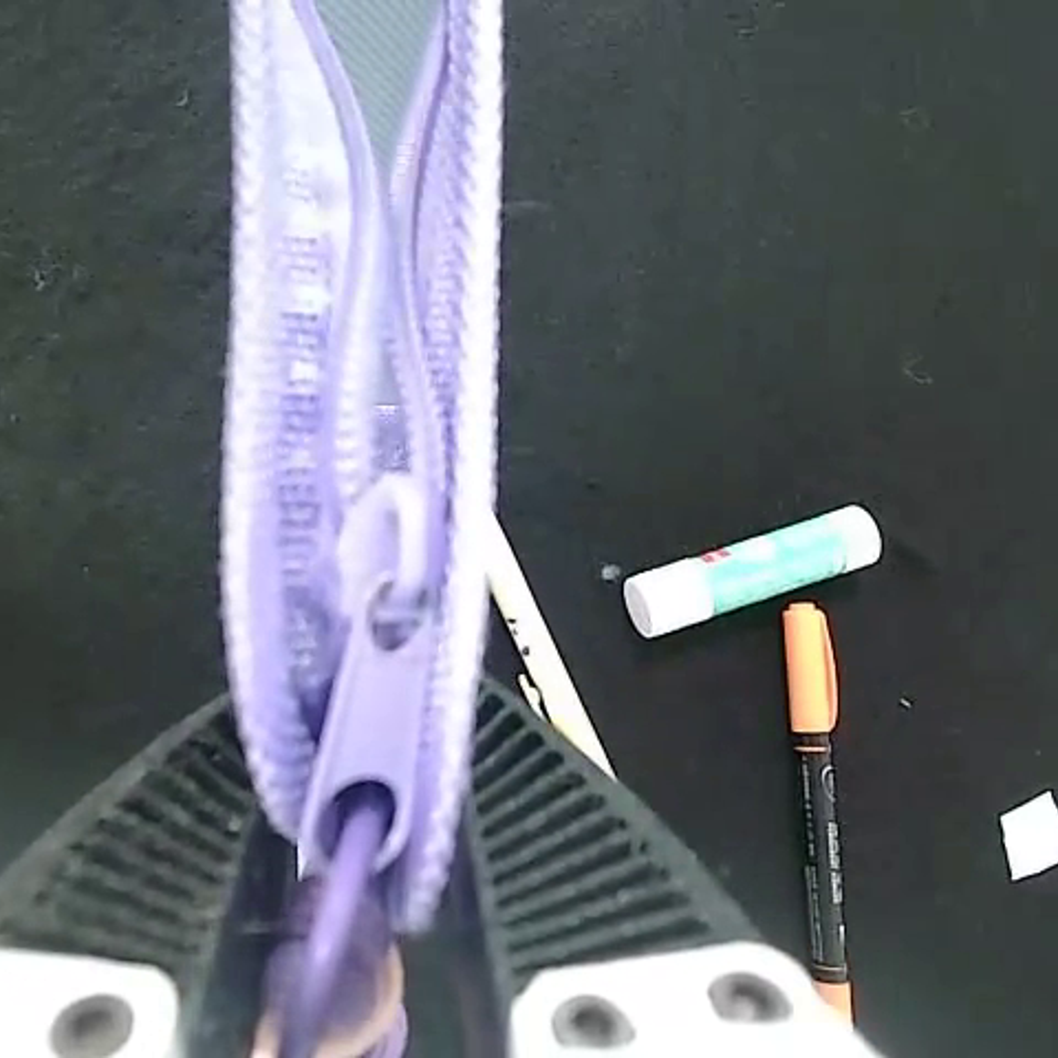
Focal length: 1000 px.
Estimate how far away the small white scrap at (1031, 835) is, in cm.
30.9
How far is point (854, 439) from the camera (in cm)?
33.6
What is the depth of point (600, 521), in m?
0.322
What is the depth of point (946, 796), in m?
0.320
